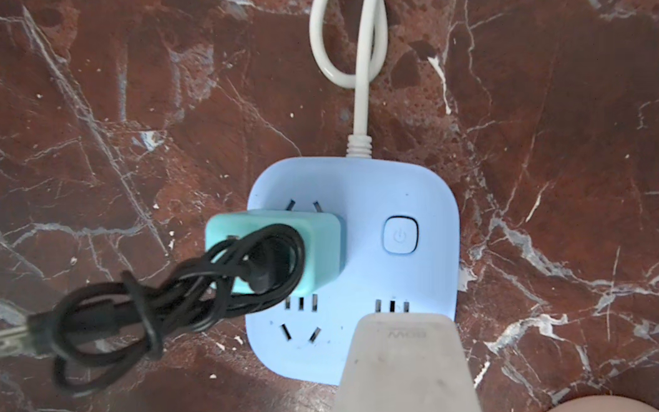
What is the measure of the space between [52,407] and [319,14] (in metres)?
0.257

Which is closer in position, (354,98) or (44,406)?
(354,98)

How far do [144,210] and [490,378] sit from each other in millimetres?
203

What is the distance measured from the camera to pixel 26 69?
0.868 feet

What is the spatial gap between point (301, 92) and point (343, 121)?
2.6 cm

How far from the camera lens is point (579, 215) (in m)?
0.190

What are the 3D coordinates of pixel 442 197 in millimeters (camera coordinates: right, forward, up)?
(50, 179, 3)

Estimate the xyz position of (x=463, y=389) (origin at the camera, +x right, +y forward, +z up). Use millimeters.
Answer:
(27, 80, -35)

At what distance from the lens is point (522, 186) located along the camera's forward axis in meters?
0.197

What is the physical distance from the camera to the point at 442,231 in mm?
179

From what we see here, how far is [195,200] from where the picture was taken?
24.2cm

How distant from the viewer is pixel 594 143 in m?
0.188

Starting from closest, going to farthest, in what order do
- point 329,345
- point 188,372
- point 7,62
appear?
point 329,345
point 188,372
point 7,62

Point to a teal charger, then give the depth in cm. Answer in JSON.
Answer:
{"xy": [322, 248], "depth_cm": 15.8}

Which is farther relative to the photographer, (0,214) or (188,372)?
(0,214)

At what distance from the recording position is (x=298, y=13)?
0.736ft

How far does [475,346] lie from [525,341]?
1.01 inches

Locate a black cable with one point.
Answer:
(127, 319)

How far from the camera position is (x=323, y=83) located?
8.73 inches
